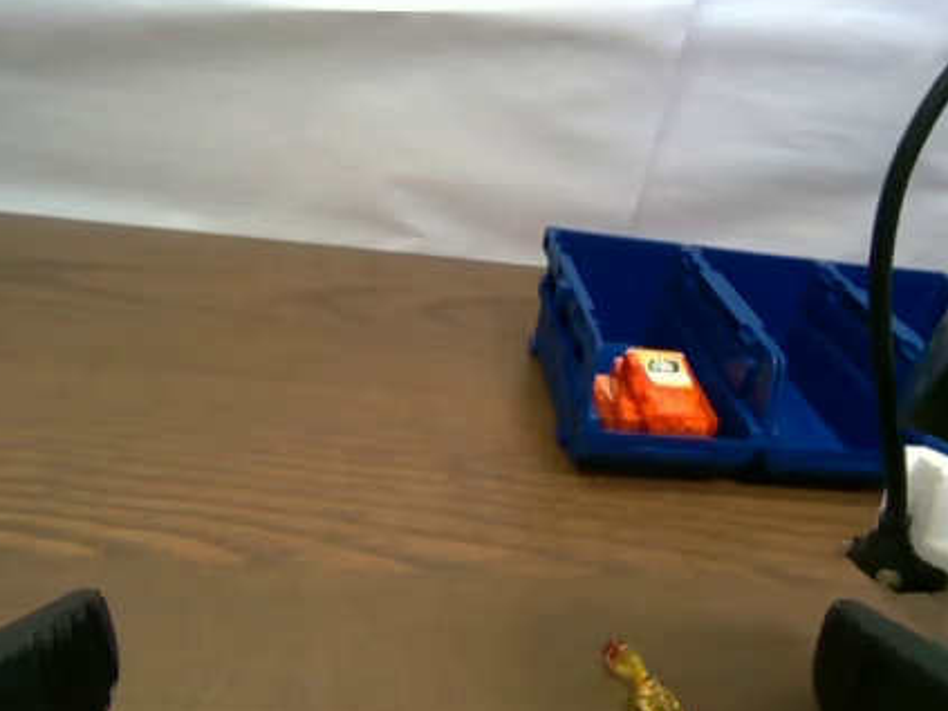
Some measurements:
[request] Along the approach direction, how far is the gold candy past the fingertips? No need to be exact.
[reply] 0.12 meters
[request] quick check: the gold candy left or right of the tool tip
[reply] right
